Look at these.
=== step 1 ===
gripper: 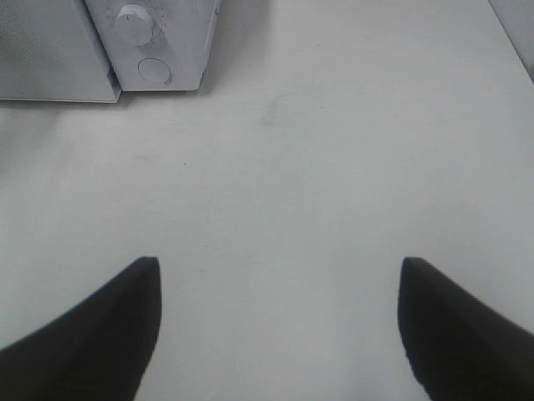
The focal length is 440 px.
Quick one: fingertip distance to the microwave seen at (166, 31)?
39.8 centimeters.
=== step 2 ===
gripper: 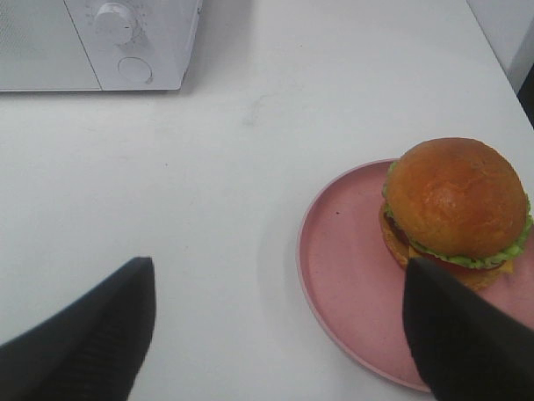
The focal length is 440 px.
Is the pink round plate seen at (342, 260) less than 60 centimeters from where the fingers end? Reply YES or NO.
YES.
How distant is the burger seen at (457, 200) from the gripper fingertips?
20.5 centimeters.
